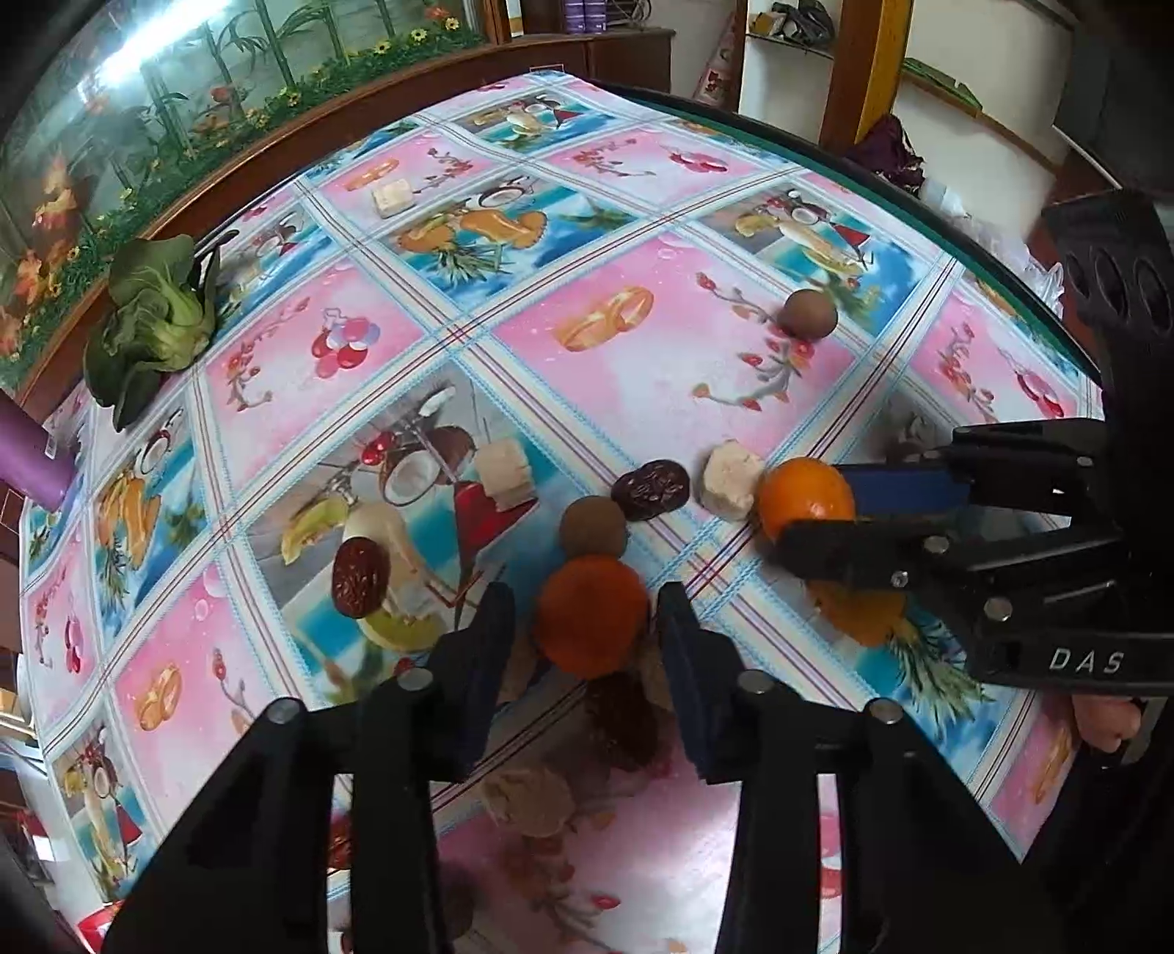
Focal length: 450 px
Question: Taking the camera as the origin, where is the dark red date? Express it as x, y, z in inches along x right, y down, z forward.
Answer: (0.9, 0.1, 5.6)

